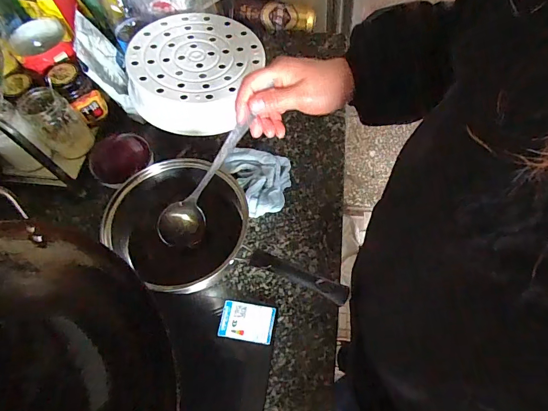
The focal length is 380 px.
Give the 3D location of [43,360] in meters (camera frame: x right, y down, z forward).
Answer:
(-0.274, 0.185, 0.446)

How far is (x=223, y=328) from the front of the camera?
1.607ft

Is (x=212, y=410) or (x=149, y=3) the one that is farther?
(x=149, y=3)

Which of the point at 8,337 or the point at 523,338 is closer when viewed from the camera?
the point at 523,338

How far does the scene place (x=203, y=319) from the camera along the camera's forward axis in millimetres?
556

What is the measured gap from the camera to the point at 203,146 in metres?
0.64

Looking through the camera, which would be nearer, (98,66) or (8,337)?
(8,337)

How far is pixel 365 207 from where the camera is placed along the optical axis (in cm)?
145.1

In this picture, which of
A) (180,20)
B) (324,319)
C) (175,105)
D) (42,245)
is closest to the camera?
(42,245)

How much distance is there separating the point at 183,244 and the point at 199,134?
0.18m

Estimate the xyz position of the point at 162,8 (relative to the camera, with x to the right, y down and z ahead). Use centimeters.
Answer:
(-19.5, -34.5, 65.8)

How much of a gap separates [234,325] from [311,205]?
0.692 ft

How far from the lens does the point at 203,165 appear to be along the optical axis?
0.52 metres

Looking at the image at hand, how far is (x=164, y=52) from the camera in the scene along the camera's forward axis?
0.59m

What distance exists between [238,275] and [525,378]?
40.2 centimetres

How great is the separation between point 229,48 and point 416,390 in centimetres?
54.8

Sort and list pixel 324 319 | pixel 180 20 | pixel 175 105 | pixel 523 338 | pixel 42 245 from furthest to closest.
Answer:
1. pixel 180 20
2. pixel 175 105
3. pixel 324 319
4. pixel 42 245
5. pixel 523 338

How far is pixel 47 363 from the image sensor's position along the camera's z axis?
446 mm

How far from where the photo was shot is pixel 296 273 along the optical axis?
43.0 centimetres

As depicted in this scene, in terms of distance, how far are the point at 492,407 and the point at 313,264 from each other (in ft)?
1.18

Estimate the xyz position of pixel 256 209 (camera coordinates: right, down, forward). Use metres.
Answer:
(-0.027, 0.006, 0.561)

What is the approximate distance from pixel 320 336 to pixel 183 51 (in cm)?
47.7

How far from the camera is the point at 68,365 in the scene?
1.489 ft
